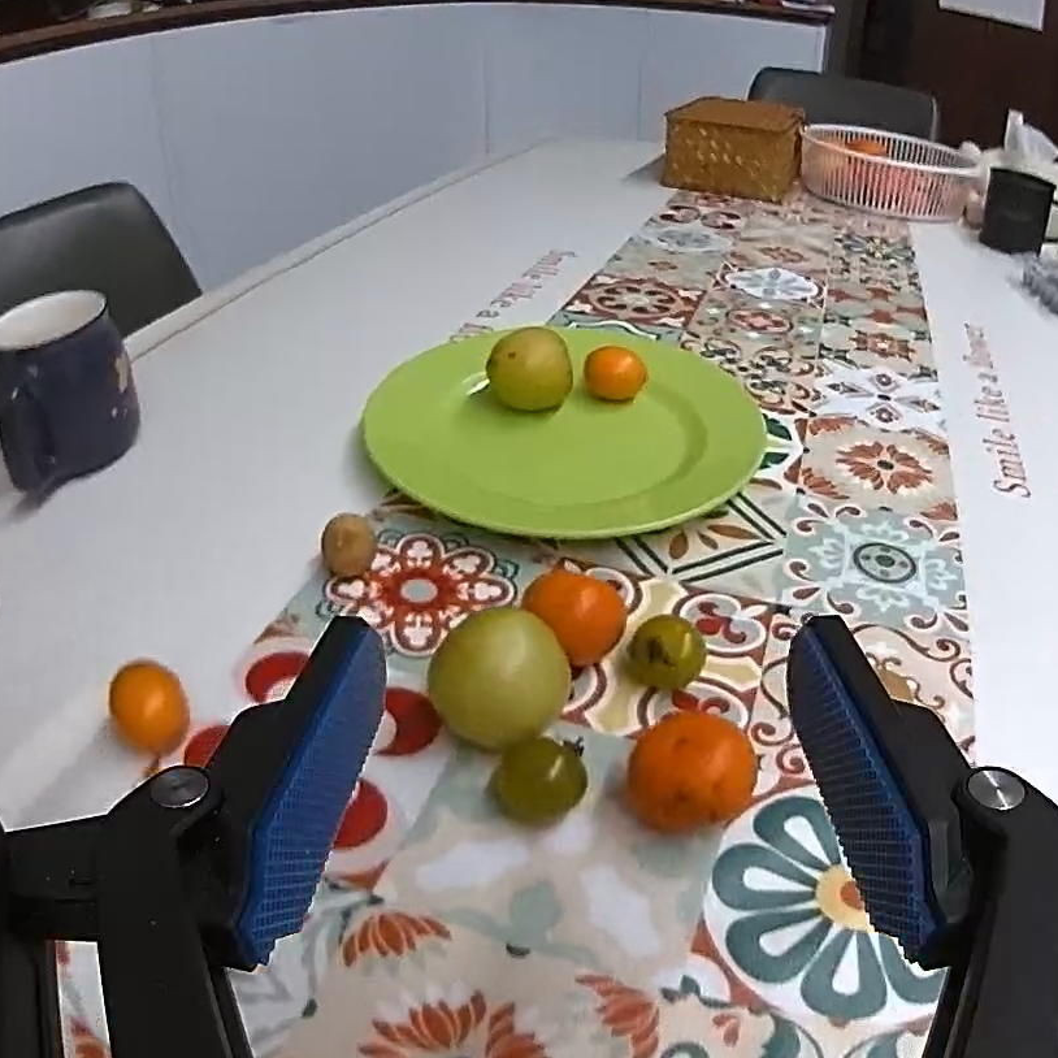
If the dark blue mug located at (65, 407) were shoved sideways into the green tomato located at (542, 777), which side of the dark blue mug would take the hit, right or left, as the camera sees it?
right
If the image is covered over from the bottom upward, is the green tomato located at (542, 777) hidden before the dark blue mug?
yes
A vertical partition drawn in the image halfway between the dark blue mug and the green-yellow fruit located at (527, 360) splits the picture in two. Which part holds the dark blue mug: left or right?
left
A slot cut to match the width of the dark blue mug is used for the green tomato located at (542, 777). Is the slot too narrow or too wide for it?
too wide
Is this statement true or false: the dark blue mug is smaller than the green tomato located at (542, 777) in real life?
false
Suppose we store range-from-camera for the green tomato located at (542, 777) and the green-yellow fruit located at (527, 360). Which gets the minimum of the two ranges, the green tomato located at (542, 777) or the green-yellow fruit located at (527, 360)?
the green tomato
